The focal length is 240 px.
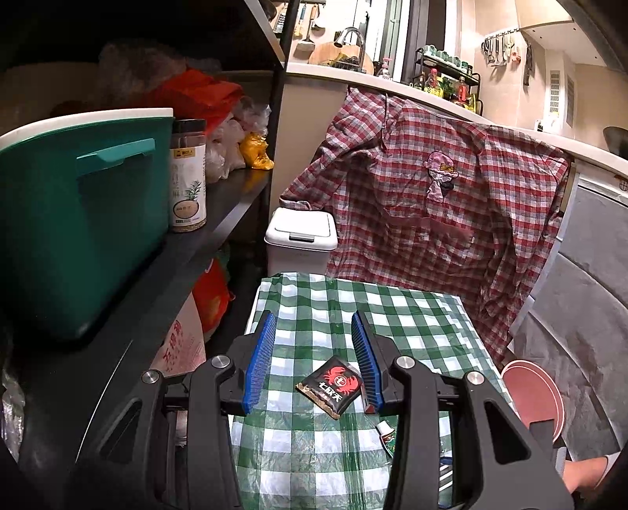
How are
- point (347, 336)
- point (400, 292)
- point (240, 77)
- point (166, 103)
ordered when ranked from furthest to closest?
point (240, 77) > point (400, 292) > point (347, 336) > point (166, 103)

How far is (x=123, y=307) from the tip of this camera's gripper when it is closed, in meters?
0.176

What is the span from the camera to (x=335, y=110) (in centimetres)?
65.8

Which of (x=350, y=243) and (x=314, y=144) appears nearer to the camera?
(x=314, y=144)

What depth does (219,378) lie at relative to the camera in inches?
2.68

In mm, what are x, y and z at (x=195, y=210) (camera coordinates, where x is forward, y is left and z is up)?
(294, 161, 61)

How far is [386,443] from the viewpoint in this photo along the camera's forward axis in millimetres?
226

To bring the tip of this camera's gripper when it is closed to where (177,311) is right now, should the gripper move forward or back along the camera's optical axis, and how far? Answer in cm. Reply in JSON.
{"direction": "forward", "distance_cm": 9.2}

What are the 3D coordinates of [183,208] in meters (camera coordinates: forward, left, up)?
(0.281, 0.172, 0.062)

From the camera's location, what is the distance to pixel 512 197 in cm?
48.7

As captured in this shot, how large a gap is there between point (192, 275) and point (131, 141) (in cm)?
16.6

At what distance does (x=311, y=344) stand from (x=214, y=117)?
0.416 meters

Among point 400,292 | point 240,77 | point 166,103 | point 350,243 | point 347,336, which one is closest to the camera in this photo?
point 166,103

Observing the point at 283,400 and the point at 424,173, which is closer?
the point at 283,400

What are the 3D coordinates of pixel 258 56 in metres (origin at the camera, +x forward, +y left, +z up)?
(0.455, 0.147, 0.515)

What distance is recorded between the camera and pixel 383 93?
636mm

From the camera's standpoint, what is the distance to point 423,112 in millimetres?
605

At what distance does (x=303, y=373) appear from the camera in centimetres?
31.5

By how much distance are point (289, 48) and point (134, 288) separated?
0.767 meters

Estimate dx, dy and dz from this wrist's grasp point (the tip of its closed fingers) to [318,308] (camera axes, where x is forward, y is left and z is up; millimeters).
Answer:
(310, -7, -64)

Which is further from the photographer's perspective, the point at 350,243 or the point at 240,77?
the point at 350,243

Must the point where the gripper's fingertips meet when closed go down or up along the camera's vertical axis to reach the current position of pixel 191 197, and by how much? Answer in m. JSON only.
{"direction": "up", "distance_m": 0.110}

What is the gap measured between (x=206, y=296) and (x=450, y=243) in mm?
707

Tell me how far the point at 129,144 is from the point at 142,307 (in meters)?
0.140

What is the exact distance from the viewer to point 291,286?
0.479 m

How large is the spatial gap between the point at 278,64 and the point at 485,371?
87.9cm

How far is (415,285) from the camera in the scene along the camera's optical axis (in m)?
0.831
